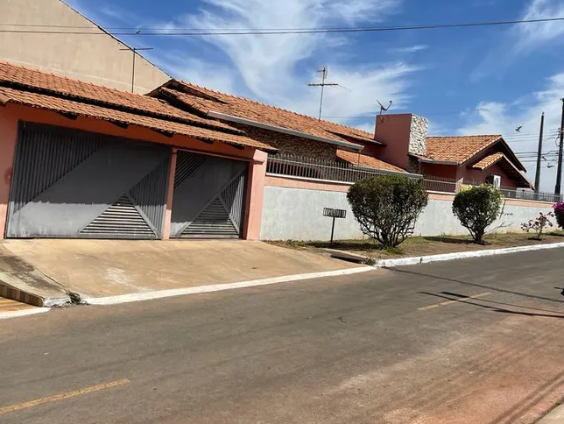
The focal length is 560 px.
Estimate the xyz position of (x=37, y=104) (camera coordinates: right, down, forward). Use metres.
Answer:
(-4.59, -2.03, 10.74)

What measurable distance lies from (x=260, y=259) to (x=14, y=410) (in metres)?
9.46

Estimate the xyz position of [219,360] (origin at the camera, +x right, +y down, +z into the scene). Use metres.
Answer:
(-0.66, 1.58, 6.05)

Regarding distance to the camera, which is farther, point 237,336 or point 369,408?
point 237,336

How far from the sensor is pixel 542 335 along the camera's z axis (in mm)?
7882

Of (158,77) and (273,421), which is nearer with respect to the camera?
(273,421)

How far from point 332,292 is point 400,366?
14.8ft

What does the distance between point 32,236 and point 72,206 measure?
39.6 inches

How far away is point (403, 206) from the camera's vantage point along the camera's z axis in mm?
16650

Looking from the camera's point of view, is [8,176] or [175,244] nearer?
[8,176]

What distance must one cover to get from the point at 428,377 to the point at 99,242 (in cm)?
907

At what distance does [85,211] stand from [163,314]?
5.35 m

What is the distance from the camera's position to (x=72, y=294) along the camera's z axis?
8793 mm

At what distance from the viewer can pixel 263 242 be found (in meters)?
16.8

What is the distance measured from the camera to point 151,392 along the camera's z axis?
5.08m

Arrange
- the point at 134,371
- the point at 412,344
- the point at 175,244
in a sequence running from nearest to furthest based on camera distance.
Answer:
the point at 134,371, the point at 412,344, the point at 175,244

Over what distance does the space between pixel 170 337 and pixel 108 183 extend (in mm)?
6988

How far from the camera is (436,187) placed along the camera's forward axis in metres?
24.6

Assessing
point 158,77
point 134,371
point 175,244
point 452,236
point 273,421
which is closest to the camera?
point 273,421

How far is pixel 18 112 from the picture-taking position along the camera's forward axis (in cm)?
1140

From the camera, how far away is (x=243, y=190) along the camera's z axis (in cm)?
1642

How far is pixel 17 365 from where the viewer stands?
5712mm

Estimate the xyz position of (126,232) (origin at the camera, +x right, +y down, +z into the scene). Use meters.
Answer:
(-3.69, 0.48, 13.59)
